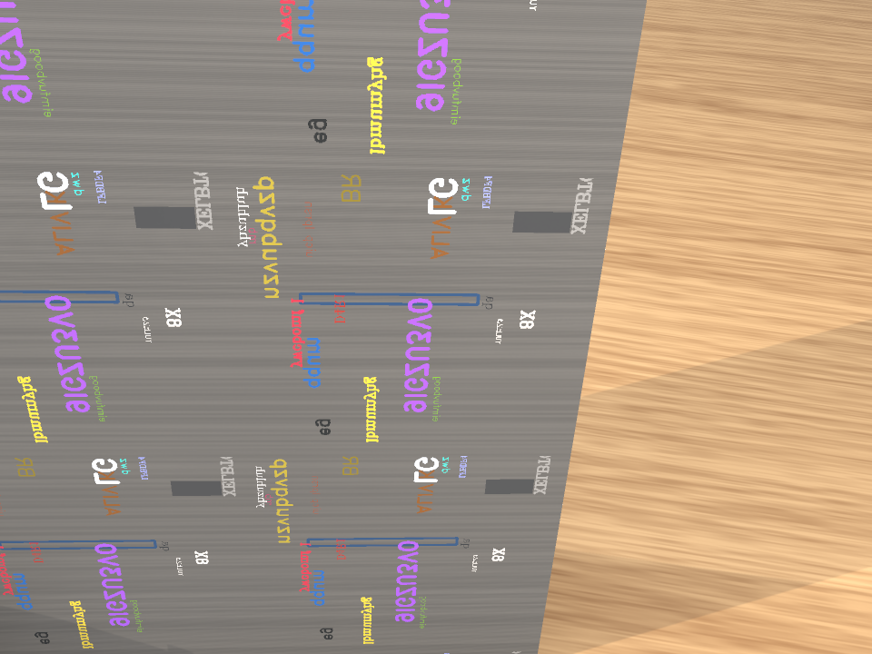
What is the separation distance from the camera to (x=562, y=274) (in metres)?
0.28

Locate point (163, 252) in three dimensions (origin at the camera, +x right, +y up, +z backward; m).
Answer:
(-0.067, 0.018, -0.270)

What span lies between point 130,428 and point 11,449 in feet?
0.11

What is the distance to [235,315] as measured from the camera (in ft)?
0.93

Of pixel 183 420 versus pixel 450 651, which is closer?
pixel 183 420

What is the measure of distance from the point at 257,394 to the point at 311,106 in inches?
3.42

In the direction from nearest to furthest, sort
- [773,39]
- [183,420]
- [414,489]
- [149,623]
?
[183,420] → [414,489] → [149,623] → [773,39]

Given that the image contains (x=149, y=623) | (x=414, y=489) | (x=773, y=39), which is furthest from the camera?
(x=773, y=39)

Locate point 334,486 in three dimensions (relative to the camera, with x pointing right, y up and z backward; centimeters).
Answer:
(-3.0, -4.7, -32.1)

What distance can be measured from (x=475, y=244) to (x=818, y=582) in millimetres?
226

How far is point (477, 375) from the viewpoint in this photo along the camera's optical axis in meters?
0.30

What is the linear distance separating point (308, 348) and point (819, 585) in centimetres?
23.4

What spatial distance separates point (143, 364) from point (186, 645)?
0.12 m

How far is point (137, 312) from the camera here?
280mm

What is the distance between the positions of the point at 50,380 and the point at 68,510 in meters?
0.05

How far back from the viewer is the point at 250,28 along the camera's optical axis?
9.33 inches

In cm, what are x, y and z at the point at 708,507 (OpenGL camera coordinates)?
(10.9, -7.2, -44.3)

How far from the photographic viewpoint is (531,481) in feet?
1.07

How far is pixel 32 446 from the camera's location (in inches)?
12.03

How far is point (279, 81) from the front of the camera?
24.5 centimetres

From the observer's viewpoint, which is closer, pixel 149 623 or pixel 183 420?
pixel 183 420

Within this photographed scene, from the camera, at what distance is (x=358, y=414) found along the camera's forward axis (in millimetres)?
305
